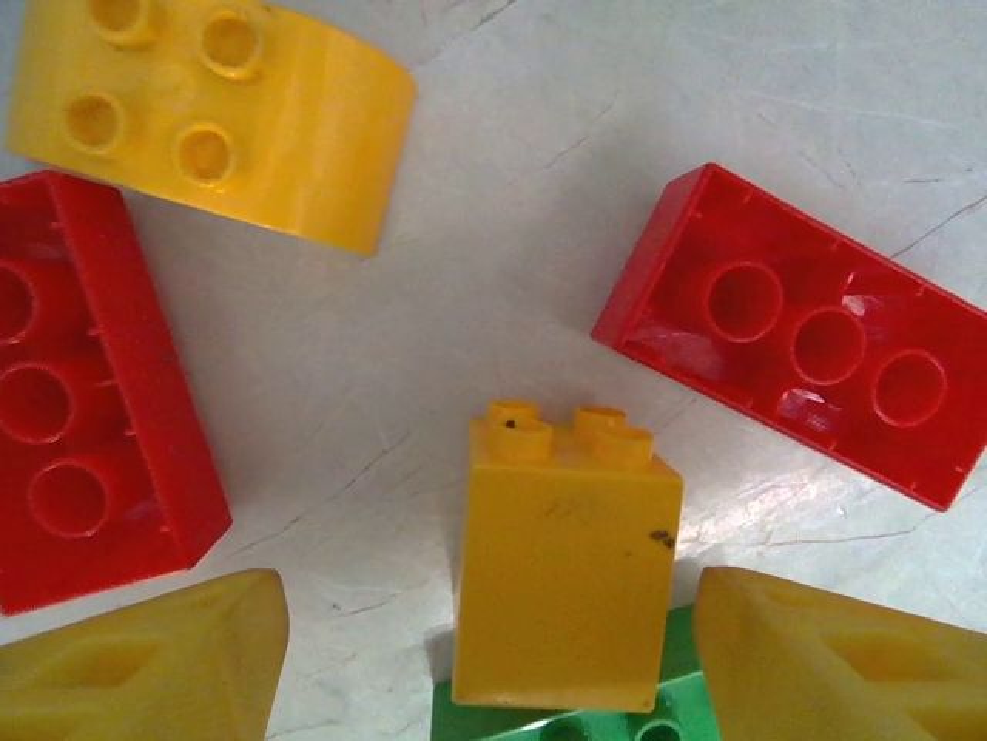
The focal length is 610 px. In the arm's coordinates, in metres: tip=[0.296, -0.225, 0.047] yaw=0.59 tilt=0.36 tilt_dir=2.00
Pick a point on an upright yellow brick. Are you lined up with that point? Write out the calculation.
Upright yellow brick: at (563, 579)
Spot straight below the gripper: (489, 601)
Gap right in the image ≈ 0.010 m
Gap up in the image ≈ 0.004 m
Image right, in the arm's axes = (cos(yaw), sin(yaw)) = (cos(0.59), sin(0.59)) = (0.831, 0.556)
Image up, in the arm's axes = (-sin(yaw), cos(yaw)) = (-0.556, 0.831)
Move = gap right × image right + gap up × image up = 0.010 × (0.831, 0.556) + 0.004 × (-0.556, 0.831) = (0.006, 0.009) m
Target = tip + move = (0.296, -0.225) + (0.006, 0.009) = (0.302, -0.216) m
Length of the move = √(0.006² + 0.009²) = 0.011 m
Lined up (within 0.02 m)? 0.011 < 0.02, so yes
